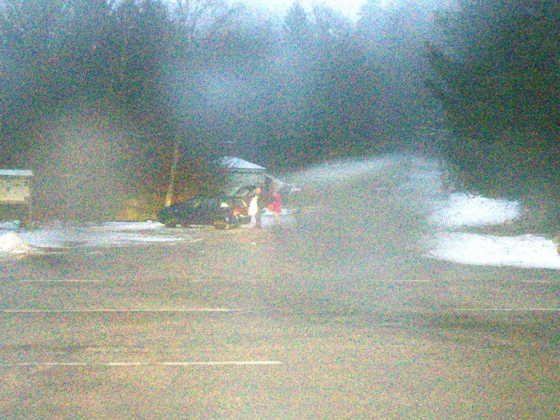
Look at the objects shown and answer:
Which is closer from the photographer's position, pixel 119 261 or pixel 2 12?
pixel 119 261

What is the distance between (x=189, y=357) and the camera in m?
8.06

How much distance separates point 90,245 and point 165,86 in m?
12.5

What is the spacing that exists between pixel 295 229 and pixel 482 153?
28.5ft

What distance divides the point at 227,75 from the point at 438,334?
1326 inches

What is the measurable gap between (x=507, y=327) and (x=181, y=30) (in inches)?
1161

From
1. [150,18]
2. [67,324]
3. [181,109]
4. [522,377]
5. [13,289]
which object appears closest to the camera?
[522,377]

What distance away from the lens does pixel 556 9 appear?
3235cm

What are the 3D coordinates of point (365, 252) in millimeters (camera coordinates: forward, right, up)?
(23442, 2469, -1152)

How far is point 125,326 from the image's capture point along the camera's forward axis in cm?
923

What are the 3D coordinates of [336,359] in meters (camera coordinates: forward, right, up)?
(7.60, 0.53, -1.32)

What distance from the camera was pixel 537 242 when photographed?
2817cm

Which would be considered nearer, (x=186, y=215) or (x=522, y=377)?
(x=522, y=377)

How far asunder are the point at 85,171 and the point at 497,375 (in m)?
30.3

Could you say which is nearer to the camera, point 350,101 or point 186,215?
point 186,215

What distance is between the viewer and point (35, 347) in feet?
26.8

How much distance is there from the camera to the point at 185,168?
1654 inches

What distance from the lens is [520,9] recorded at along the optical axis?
35.7 m

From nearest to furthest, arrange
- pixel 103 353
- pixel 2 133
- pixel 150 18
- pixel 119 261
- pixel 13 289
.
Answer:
pixel 103 353, pixel 13 289, pixel 119 261, pixel 2 133, pixel 150 18

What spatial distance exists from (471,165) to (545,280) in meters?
22.4

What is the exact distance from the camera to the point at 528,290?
13.0 m

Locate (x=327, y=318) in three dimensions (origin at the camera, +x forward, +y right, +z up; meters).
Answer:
(9.91, 0.57, -1.26)

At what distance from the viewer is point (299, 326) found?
364 inches
